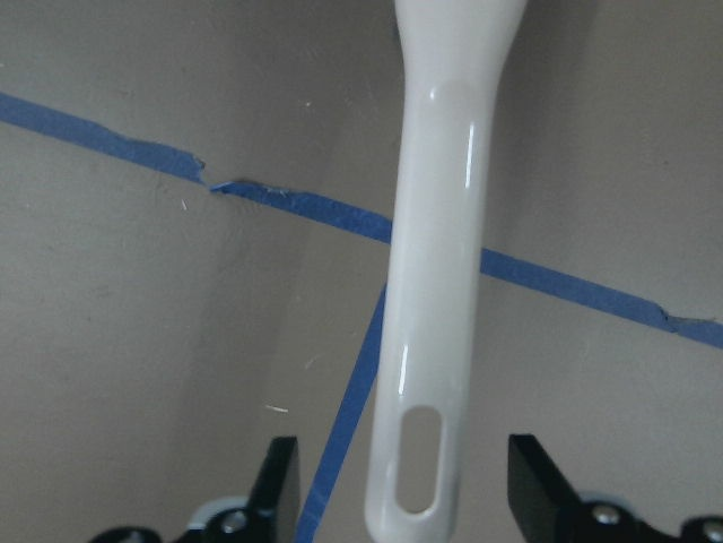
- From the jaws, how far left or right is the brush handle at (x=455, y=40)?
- Right: 1.1 centimeters.
